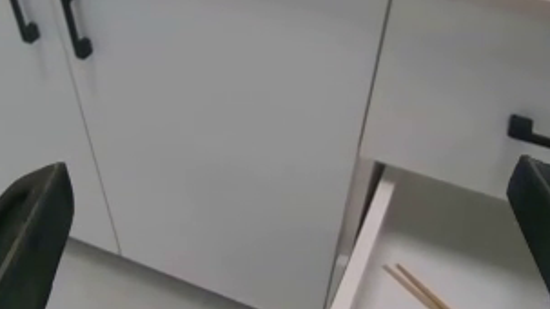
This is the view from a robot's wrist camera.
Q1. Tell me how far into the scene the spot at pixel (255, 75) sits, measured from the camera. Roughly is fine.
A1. About 63 centimetres from the camera.

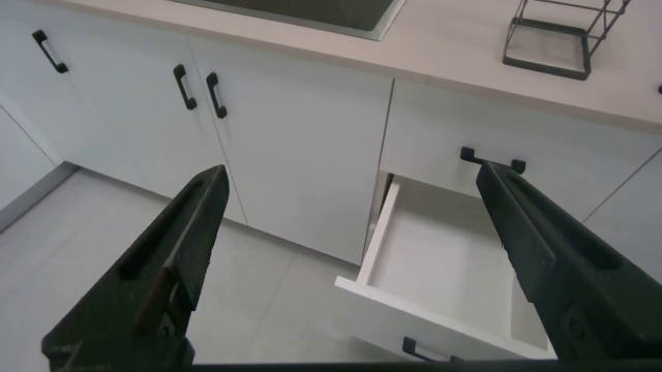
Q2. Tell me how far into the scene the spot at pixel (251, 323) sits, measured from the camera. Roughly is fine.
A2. About 96 centimetres from the camera.

